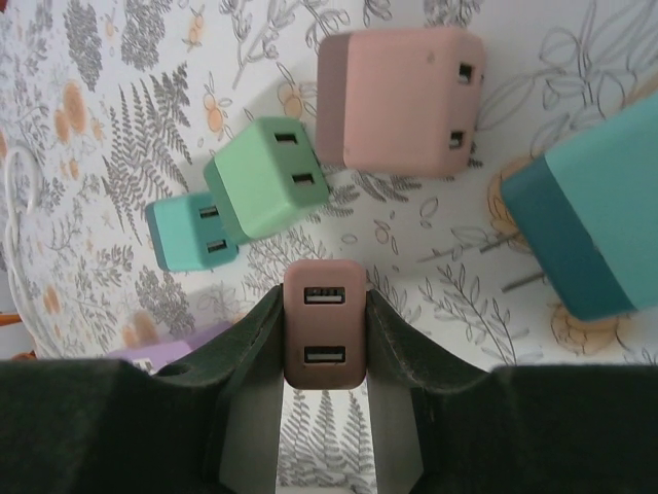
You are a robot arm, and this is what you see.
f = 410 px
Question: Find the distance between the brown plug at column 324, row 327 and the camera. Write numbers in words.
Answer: Thirteen centimetres.

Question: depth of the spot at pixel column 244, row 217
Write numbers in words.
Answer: Seventeen centimetres.

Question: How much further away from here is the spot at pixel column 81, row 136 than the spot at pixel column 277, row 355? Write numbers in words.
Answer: Twenty-three centimetres.

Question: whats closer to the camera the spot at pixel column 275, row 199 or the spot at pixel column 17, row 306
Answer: The spot at pixel column 275, row 199.

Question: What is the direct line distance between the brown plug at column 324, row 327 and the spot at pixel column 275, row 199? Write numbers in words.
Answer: Six centimetres.

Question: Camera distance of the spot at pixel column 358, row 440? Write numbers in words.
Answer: Twenty centimetres.

